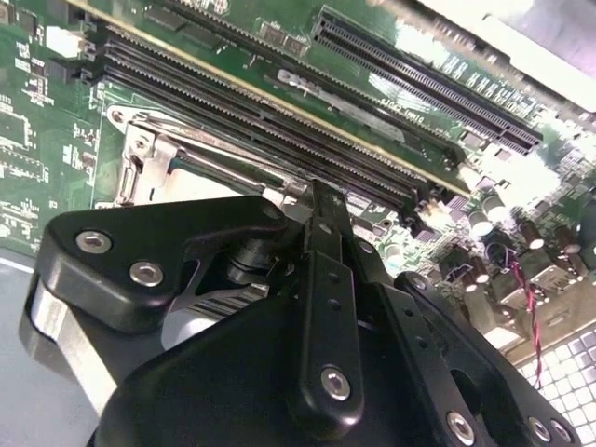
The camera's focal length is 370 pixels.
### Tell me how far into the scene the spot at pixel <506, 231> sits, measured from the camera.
17.3 cm

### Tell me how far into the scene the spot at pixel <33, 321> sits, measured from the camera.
7.5 cm

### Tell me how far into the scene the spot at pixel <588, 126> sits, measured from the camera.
13.8 cm

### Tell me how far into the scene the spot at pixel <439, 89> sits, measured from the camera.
12.4 cm

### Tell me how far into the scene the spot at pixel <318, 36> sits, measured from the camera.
11.6 cm

